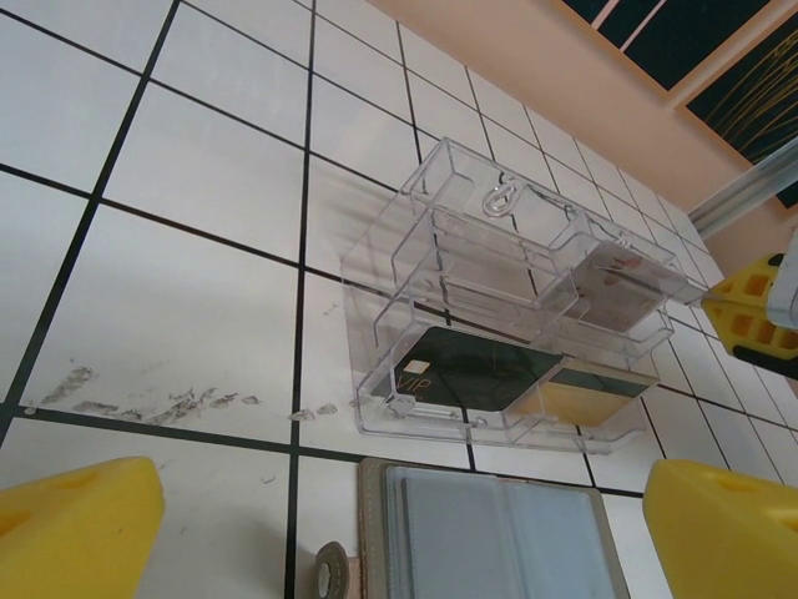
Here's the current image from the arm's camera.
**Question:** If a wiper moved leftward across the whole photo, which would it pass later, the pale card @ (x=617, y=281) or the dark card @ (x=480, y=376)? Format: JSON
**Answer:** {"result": "the dark card"}

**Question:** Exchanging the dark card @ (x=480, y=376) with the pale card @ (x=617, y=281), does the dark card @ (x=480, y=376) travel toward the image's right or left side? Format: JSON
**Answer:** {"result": "right"}

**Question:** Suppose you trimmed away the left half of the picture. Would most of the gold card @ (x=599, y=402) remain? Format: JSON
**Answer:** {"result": "yes"}

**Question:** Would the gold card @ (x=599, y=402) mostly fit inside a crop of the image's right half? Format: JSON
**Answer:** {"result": "yes"}

